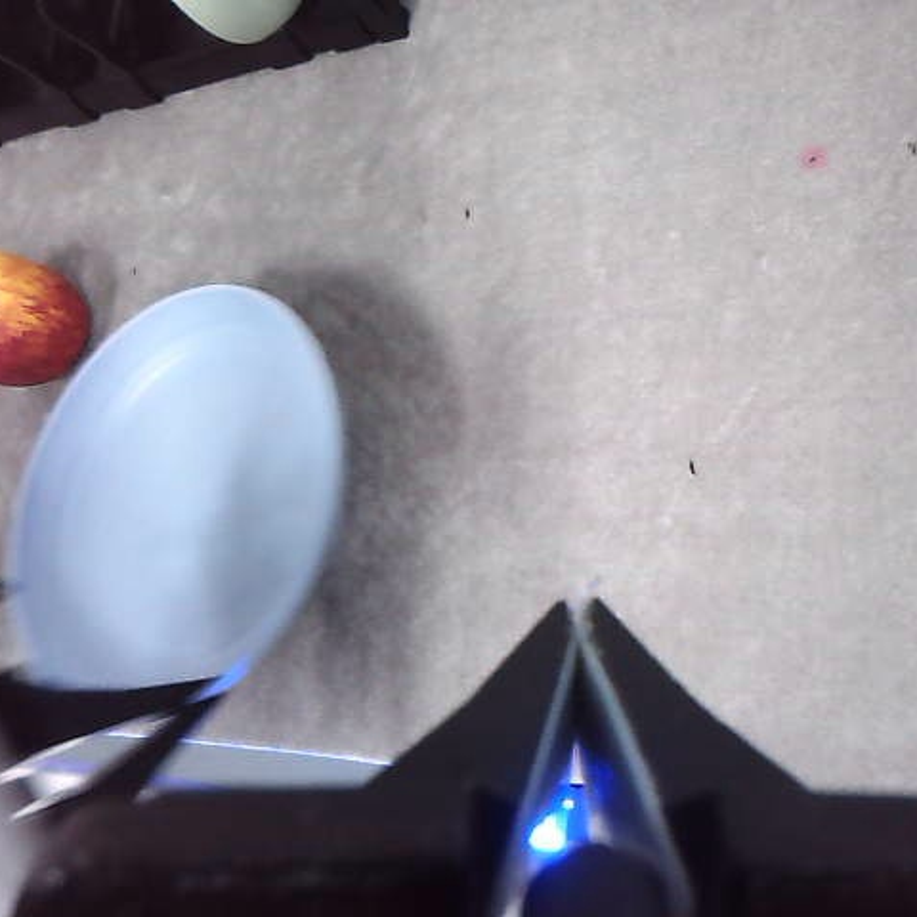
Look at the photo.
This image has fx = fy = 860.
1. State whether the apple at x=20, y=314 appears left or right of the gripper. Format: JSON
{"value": "left"}
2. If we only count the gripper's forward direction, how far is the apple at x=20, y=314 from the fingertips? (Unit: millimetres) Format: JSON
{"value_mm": 336}
